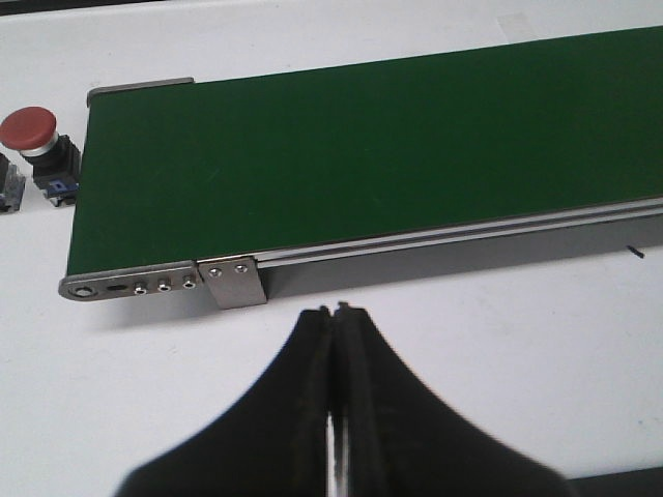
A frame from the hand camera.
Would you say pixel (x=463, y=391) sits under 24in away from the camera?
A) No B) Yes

B) Yes

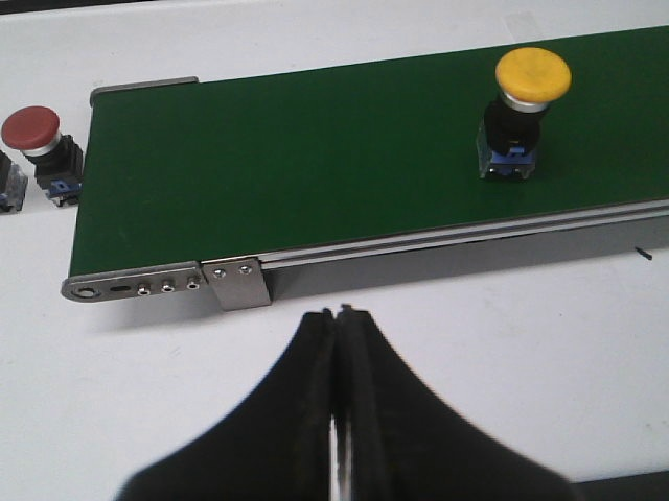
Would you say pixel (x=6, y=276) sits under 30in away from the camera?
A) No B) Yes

B) Yes

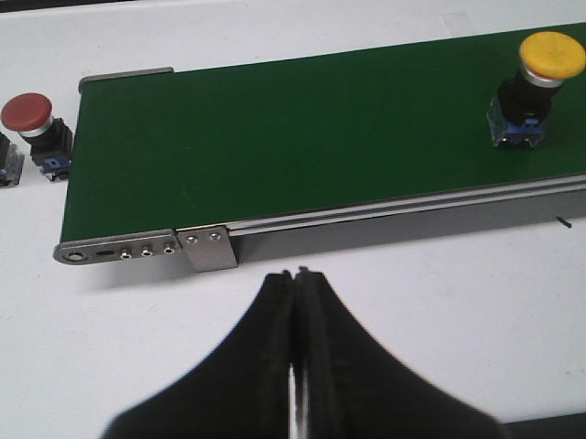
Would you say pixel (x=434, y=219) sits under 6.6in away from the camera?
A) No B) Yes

A) No

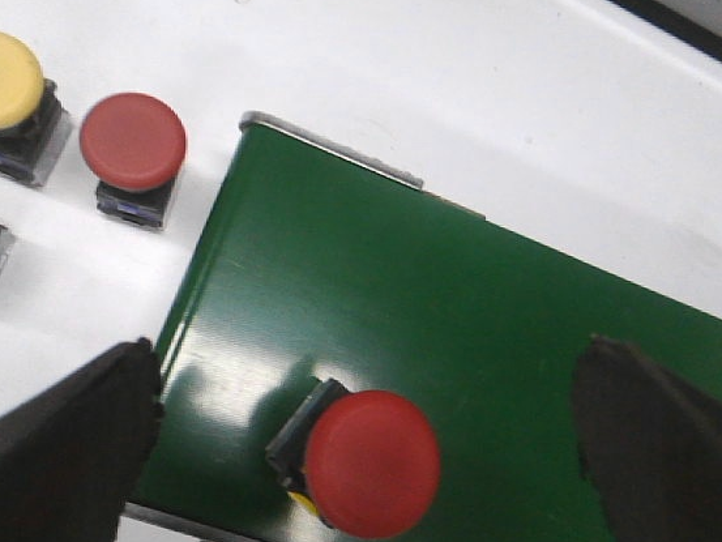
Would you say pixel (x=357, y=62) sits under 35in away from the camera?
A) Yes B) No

A) Yes

